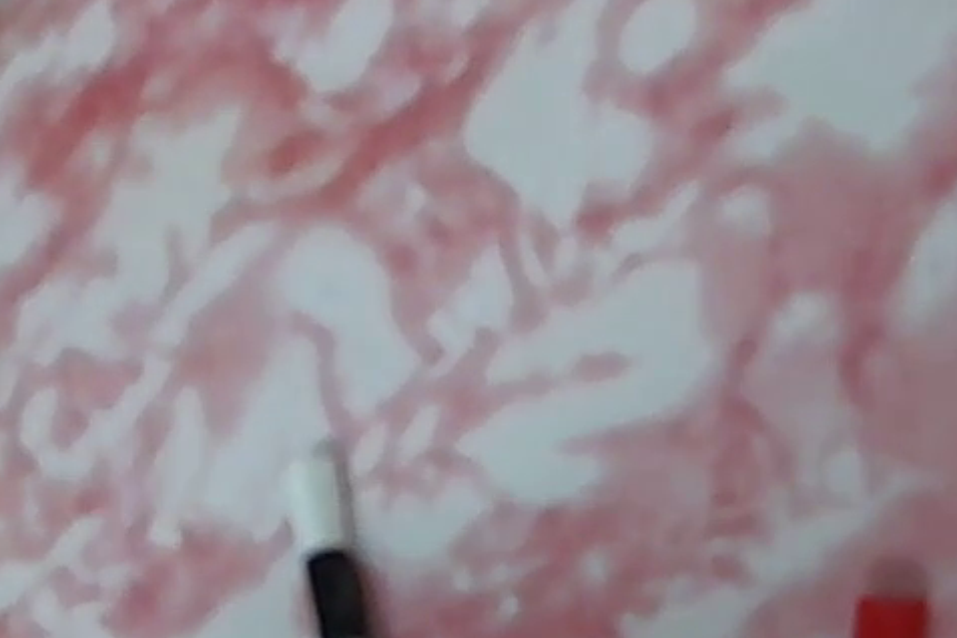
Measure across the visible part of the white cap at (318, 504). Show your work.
Real size ~ 3.2 cm
Edges: (313, 449), (323, 551)
Size in the image = sqrt((323 - 313)**2 + (551 - 449)**2) = 102 px
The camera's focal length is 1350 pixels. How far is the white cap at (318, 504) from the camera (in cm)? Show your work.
Distance from the camera = focal length * real size / size in the image = 1350 * 3.2 / 102 = 42.4 cm
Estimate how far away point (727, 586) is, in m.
0.319
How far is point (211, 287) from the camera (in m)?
0.495
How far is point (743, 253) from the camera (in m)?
0.342
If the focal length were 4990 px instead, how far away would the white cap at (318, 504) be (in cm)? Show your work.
Distance from the camera = focal length * real size / size in the image = 4990 * 3.2 / 102 = 156.5 cm
